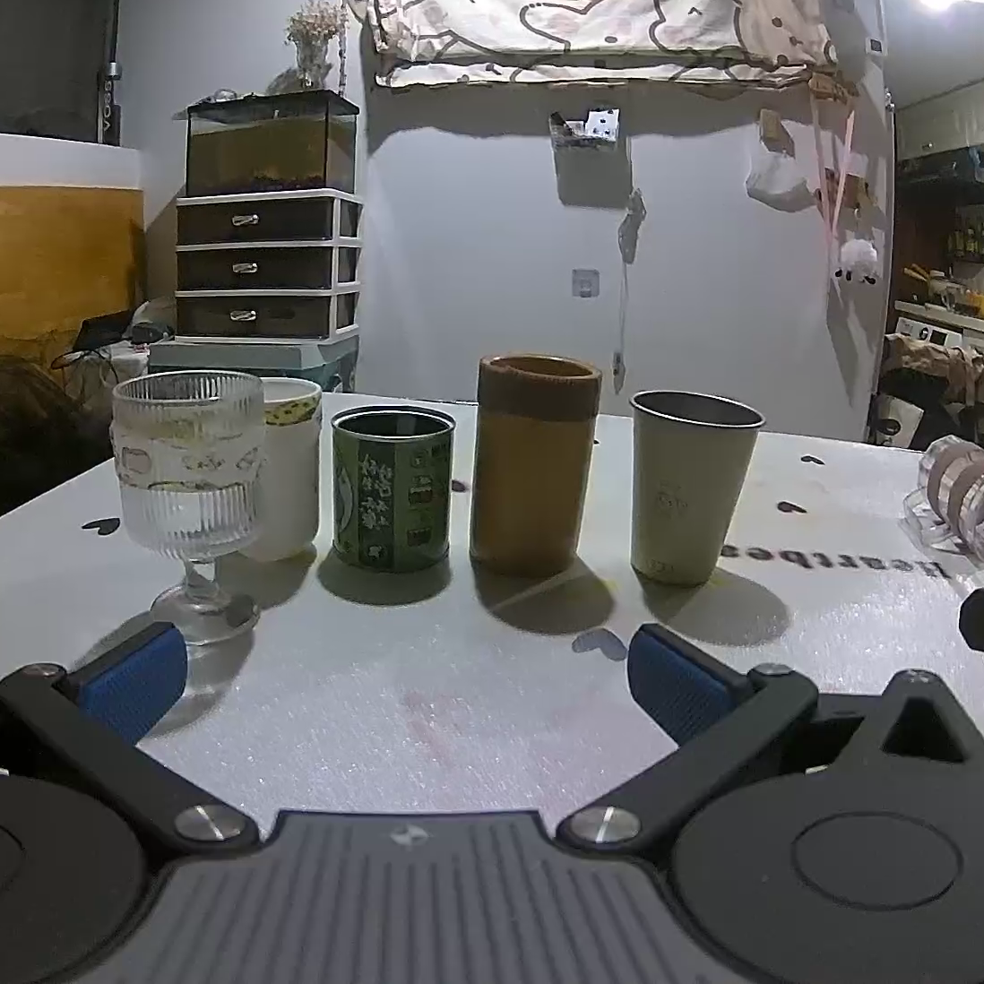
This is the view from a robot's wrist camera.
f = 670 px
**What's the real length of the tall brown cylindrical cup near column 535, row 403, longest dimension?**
13.3 centimetres.

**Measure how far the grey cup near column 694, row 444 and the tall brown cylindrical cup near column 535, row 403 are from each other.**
9.1 centimetres.

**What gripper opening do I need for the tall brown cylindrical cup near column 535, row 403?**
6.6 centimetres.

